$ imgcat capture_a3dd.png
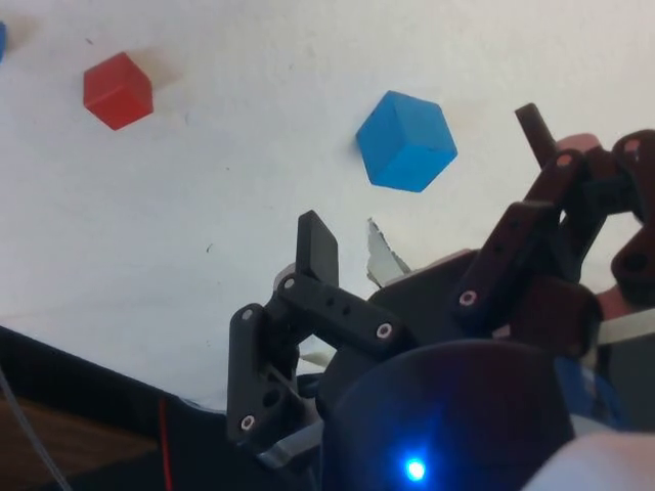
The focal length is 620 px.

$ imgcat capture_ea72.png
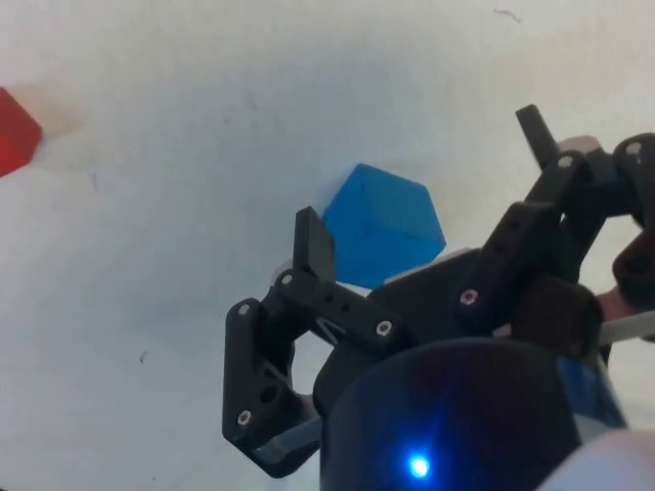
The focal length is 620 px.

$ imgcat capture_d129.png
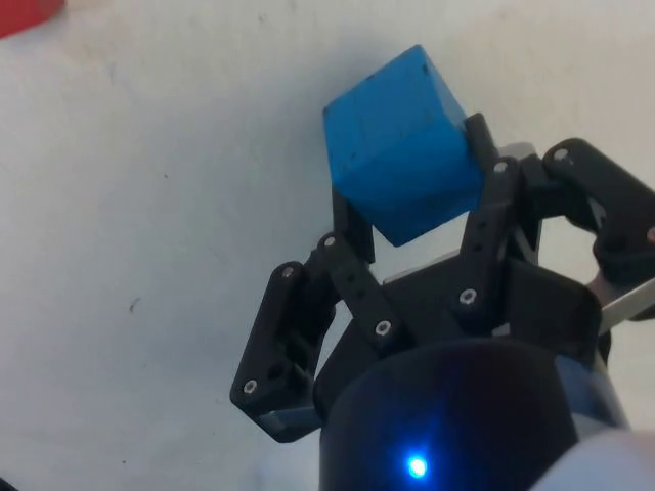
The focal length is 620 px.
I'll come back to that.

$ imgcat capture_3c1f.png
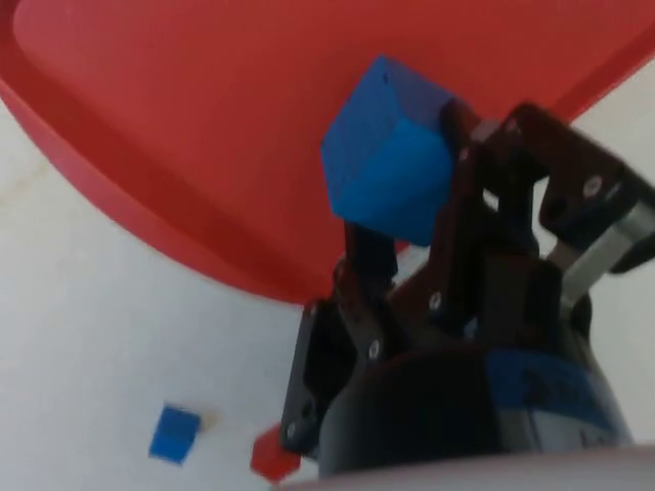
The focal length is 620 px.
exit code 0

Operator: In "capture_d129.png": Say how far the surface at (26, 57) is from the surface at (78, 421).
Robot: About 333 millimeters, straight-line.
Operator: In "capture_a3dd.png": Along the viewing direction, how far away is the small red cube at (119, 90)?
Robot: It's 368 millimeters away.
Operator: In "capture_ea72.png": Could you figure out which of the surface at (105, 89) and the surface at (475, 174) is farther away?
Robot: My answer is the surface at (475, 174).
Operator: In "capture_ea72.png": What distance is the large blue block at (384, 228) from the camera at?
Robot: Somewhere near 329 millimeters.
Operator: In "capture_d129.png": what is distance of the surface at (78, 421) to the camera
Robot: 535 millimeters from the camera.
